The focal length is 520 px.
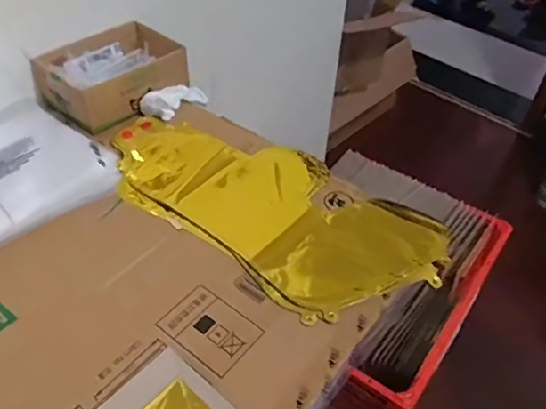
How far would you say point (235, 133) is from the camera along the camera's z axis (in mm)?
753

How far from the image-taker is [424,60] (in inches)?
102.22

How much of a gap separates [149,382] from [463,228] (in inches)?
28.61

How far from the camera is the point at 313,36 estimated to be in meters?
1.344

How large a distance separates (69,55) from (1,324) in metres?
0.444

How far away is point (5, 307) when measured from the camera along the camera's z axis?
1.728ft

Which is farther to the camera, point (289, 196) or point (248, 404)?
point (289, 196)

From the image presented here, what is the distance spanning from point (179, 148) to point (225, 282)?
23.2 cm

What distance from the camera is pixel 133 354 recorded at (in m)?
0.497

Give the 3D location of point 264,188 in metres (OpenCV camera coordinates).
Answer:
(-0.011, -0.021, 0.668)

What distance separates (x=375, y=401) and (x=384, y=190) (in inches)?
16.37

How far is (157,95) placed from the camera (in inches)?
29.43

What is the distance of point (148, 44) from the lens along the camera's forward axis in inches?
32.92

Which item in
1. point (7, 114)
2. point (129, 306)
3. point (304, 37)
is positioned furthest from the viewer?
point (304, 37)

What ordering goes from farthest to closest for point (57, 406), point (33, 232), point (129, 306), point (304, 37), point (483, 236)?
point (304, 37), point (483, 236), point (33, 232), point (129, 306), point (57, 406)

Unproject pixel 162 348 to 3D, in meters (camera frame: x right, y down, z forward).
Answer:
(-0.106, 0.140, 0.502)

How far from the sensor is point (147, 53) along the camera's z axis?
0.824 m

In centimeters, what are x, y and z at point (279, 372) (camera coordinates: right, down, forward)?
(0.6, 16.0, 49.5)

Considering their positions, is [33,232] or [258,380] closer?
[258,380]

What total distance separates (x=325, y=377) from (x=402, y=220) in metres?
0.229

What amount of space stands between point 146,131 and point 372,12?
1227 mm

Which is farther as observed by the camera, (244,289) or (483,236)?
(483,236)

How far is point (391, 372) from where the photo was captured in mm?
776
